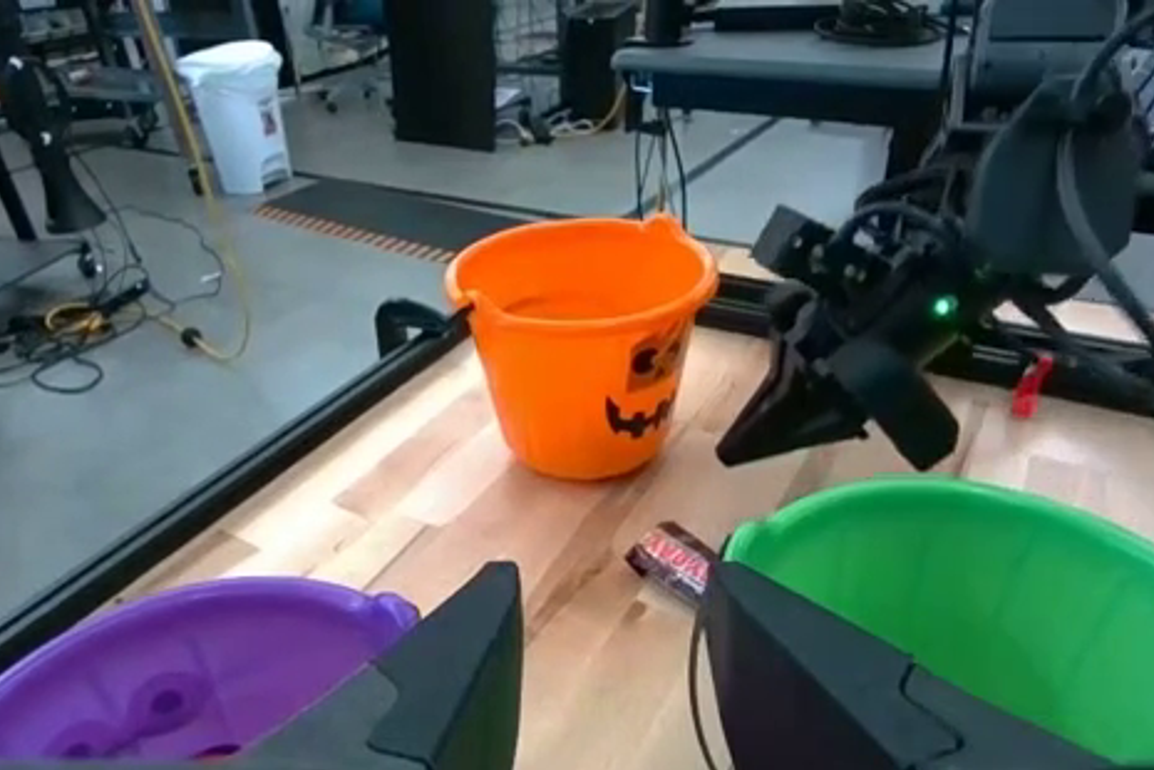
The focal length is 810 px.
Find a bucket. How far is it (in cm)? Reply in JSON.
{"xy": [581, 289], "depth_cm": 57.6}
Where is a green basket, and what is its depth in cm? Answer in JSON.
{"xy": [1036, 604], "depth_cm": 31.6}
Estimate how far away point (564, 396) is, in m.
0.48
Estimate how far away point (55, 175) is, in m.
3.26
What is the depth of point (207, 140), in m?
3.91
